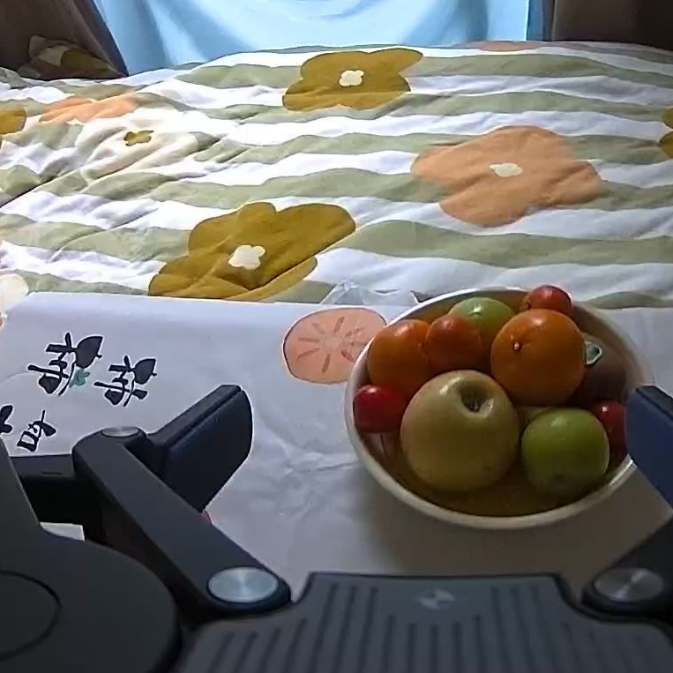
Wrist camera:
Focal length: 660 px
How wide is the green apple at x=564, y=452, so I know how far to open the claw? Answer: ~51 millimeters.
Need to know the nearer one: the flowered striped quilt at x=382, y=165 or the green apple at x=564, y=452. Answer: The green apple.
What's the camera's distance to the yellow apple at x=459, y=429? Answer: ~362 millimeters.
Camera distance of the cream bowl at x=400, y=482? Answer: ~374 millimeters.
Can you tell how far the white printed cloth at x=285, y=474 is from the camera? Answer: ~410 millimeters.
